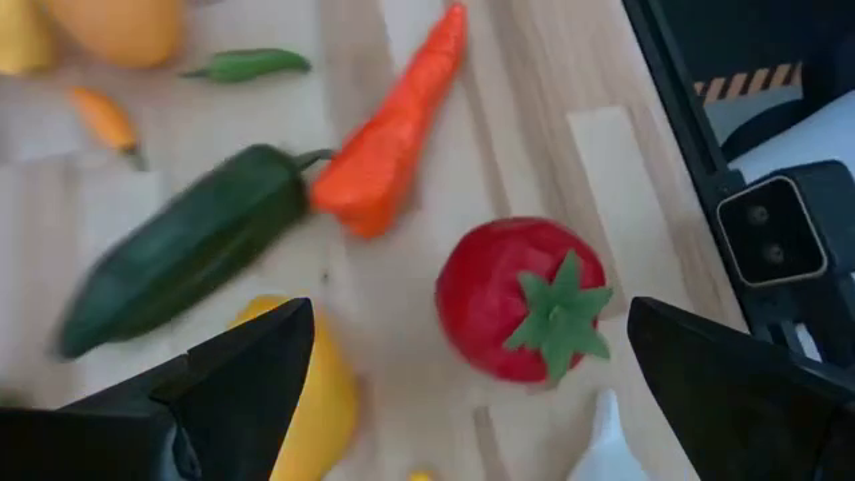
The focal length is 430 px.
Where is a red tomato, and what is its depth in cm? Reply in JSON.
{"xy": [512, 246], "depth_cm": 15.6}
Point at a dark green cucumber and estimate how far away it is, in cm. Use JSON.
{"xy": [211, 231], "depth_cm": 19.0}
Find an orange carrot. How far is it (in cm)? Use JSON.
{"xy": [361, 189], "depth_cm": 18.7}
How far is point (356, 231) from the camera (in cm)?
20.2
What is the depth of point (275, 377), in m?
0.09
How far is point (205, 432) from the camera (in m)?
0.07
